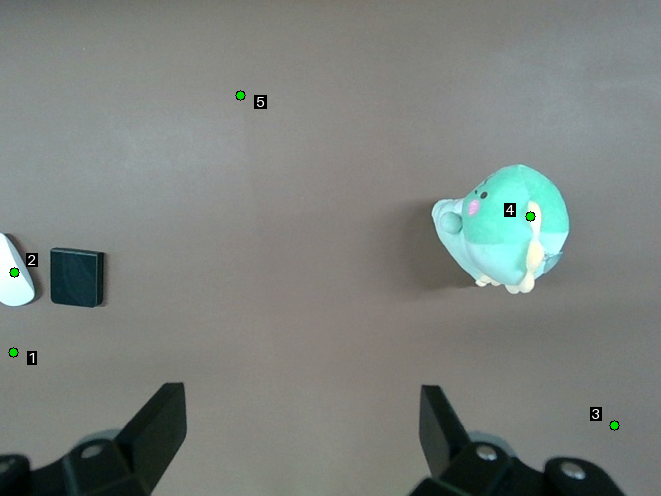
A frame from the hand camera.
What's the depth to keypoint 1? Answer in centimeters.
~63.2 cm.

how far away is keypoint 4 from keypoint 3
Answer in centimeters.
~43.7 cm.

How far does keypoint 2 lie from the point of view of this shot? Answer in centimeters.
~60.0 cm.

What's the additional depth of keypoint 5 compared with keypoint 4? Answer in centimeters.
~17.5 cm.

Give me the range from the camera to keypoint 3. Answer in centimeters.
~60.0 cm.

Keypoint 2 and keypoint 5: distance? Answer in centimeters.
~43.4 cm.

